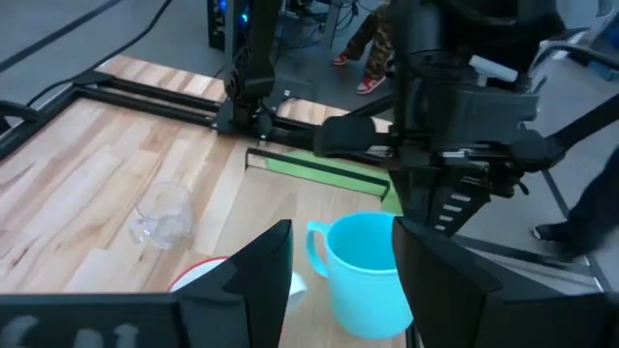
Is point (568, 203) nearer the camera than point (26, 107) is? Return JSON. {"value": false}
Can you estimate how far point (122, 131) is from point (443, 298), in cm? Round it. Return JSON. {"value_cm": 72}
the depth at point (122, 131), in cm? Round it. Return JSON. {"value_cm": 64}
